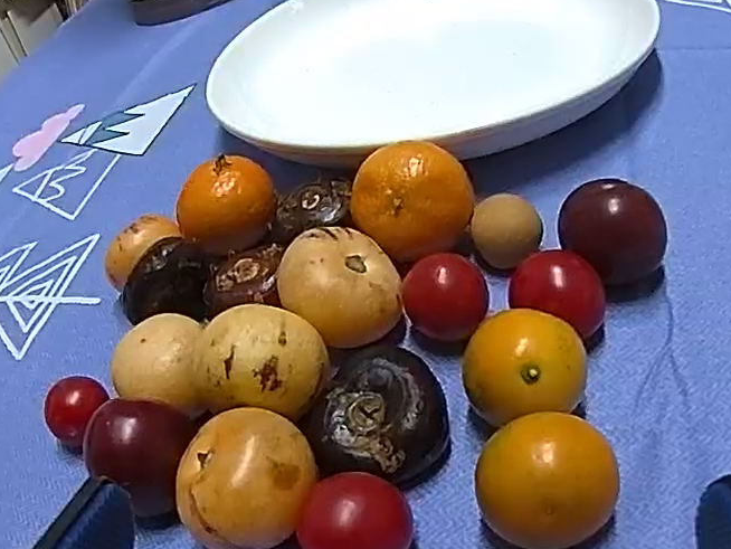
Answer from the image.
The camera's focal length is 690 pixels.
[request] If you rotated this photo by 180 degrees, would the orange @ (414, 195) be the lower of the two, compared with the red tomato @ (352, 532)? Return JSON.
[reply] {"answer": "yes"}
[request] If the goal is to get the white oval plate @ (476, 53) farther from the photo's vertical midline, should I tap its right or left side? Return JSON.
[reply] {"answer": "left"}
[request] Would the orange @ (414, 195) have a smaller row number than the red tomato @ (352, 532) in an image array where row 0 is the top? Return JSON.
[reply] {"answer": "yes"}
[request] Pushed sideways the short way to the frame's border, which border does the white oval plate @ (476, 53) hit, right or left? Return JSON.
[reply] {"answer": "right"}
